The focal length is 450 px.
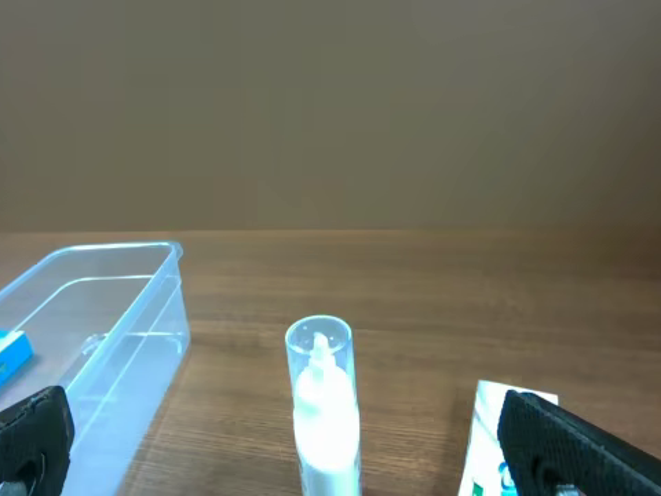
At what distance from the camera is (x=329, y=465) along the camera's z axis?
0.197 meters

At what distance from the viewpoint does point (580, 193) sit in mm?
557

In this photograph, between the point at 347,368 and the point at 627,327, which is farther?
the point at 627,327

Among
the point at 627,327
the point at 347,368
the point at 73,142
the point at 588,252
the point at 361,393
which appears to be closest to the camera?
the point at 347,368

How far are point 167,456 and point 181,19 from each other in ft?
1.572

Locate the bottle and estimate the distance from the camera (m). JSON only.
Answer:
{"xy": [322, 400], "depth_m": 0.193}

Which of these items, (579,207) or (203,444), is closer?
(203,444)

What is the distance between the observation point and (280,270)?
0.532 meters

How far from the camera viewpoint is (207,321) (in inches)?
17.54

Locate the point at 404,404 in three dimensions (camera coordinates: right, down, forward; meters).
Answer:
(0.054, 0.115, 0.335)

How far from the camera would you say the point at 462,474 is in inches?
11.00

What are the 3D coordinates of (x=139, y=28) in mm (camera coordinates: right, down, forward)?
(-237, -273, 534)

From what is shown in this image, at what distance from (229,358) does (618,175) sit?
1.590ft

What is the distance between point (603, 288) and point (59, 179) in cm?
73.6

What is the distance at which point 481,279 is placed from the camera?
48.4cm

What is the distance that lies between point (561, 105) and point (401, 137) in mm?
176

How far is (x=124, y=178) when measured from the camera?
64.6cm

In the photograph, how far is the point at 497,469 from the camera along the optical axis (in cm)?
26.9
